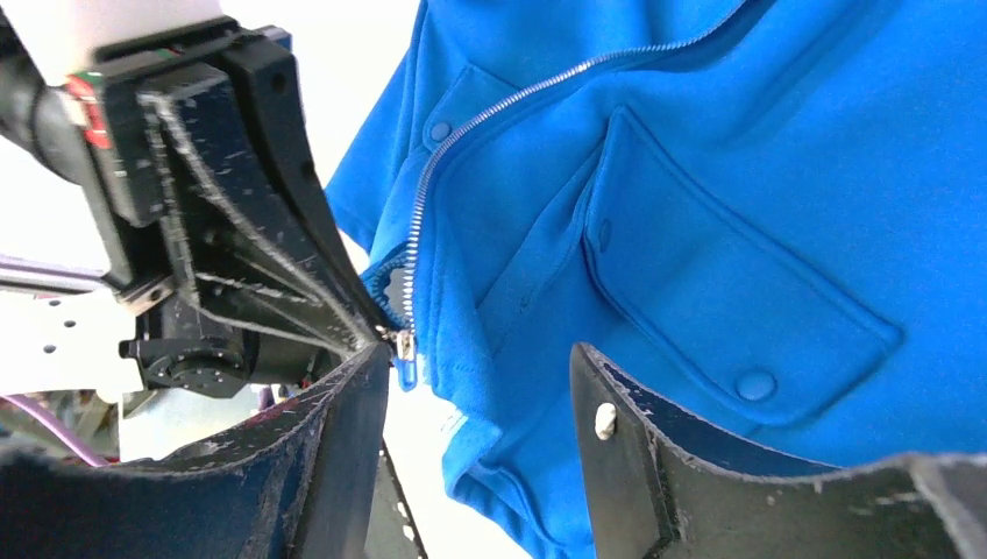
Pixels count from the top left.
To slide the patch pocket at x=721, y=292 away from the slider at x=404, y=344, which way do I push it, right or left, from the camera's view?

Right

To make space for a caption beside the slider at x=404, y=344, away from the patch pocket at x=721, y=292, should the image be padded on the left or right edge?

Left

